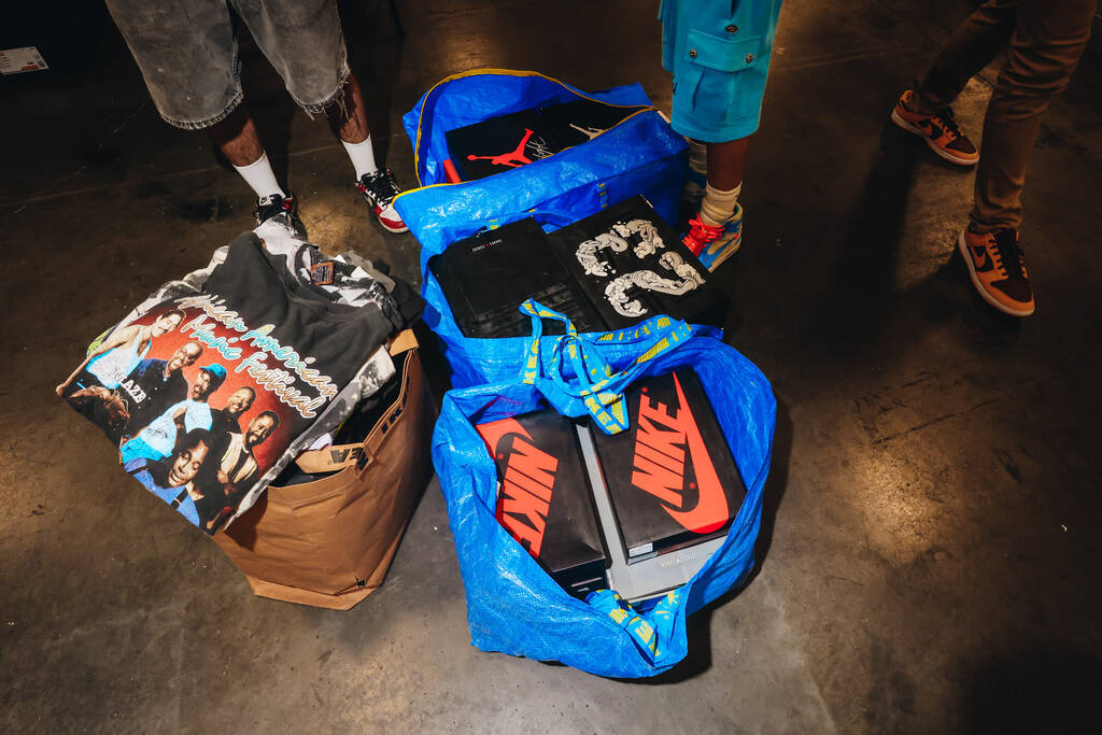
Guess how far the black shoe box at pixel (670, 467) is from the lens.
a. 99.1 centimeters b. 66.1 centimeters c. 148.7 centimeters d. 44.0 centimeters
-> a
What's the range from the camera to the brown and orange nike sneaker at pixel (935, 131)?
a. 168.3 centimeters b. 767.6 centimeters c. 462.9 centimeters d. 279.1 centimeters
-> a
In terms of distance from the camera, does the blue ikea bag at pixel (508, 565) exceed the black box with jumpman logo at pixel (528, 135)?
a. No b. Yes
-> a
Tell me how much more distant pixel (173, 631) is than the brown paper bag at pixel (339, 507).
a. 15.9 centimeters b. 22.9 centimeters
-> a
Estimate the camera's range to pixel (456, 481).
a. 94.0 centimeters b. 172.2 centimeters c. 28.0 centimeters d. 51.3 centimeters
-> a
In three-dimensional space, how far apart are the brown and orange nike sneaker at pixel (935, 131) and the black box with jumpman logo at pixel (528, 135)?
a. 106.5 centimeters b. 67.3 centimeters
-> a
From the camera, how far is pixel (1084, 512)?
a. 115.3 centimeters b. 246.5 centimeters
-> a
